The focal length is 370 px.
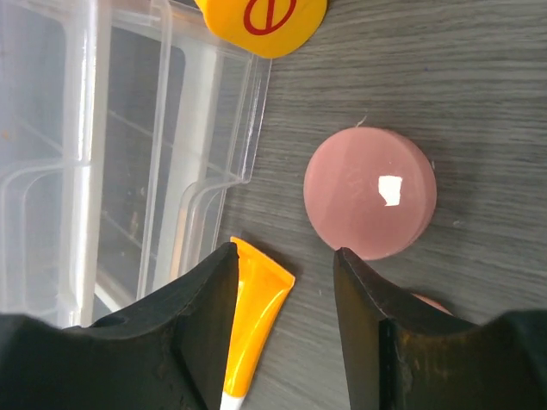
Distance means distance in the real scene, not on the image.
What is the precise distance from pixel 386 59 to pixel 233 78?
86mm

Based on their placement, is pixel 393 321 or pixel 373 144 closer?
pixel 393 321

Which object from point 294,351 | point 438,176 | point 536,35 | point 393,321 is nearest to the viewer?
point 393,321

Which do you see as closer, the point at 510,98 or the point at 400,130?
the point at 510,98

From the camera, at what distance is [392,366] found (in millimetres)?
62

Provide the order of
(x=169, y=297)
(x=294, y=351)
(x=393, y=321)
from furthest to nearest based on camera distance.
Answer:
(x=294, y=351)
(x=169, y=297)
(x=393, y=321)

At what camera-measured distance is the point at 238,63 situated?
200mm

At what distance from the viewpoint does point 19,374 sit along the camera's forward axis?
0.035 m

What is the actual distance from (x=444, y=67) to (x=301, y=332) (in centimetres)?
14.6

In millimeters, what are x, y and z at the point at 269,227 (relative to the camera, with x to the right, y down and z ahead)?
(-2, 13, 206)

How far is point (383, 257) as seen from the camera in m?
0.149

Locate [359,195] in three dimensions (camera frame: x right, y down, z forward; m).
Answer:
(0.035, -0.004, 0.151)

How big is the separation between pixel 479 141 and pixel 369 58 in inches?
2.28

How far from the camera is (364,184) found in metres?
0.149

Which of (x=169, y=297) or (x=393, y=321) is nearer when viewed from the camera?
(x=393, y=321)

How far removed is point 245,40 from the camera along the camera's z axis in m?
0.154

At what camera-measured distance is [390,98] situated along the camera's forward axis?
15.4 centimetres

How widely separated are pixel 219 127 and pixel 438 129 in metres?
0.119

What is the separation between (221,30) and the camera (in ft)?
0.472

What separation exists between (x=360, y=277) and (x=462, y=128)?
0.077 meters

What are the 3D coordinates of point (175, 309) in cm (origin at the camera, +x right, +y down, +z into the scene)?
(-2.2, 2.3, 8.4)

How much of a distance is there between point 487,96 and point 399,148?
36 mm

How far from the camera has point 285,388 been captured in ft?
0.707
